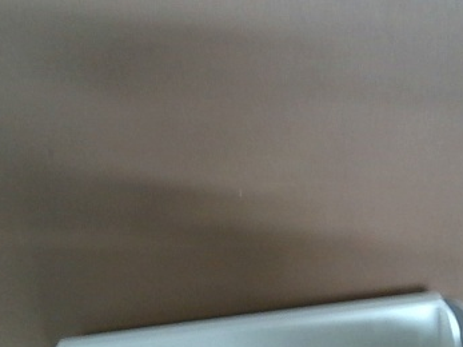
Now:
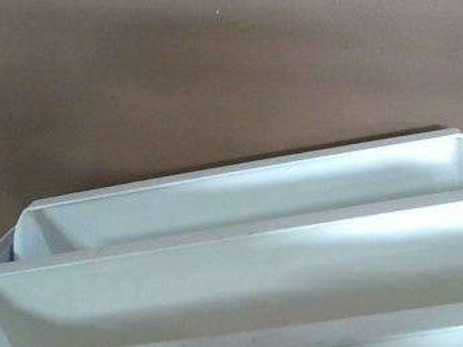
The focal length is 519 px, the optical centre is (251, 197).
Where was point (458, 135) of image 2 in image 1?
[439, 303]
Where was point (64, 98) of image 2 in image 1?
[99, 255]
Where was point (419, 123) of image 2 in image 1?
[406, 286]
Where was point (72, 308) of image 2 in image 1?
out of view
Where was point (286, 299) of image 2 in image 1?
out of view
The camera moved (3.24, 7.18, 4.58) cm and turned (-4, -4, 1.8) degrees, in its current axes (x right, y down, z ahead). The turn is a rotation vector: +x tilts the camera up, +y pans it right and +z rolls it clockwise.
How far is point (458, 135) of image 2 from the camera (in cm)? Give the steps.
Match in image 1: (439, 303)
Lens distortion: small
Without the rotation = (439, 303) rotated by (4, 4, -1.8) degrees = (481, 262)
Parallax in y = 262 - 135 = 127 px
Pixels from centre = 262 - 197 = 65 px
Depth = (focal length * move down - pixels from centre * move ahead) / parallax = (519 * 7.18 - 65 * 4.58) / 127 = (3726.42 - 297.7) / 127 = 3428.72 / 127 = 27.0 cm
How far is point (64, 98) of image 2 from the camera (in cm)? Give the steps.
Match in image 1: (99, 255)
Lens distortion: small
Without the rotation = (99, 255) rotated by (4, 4, -1.8) degrees = (140, 222)
Parallax in y = 222 - 98 = 124 px
Pixels from centre = 222 - 197 = 25 px
Depth = (focal length * move down - pixels from centre * move ahead) / parallax = (519 * 7.18 - 25 * 4.58) / 124 = (3726.42 - 114.5) / 124 = 3611.92 / 124 = 29.1 cm
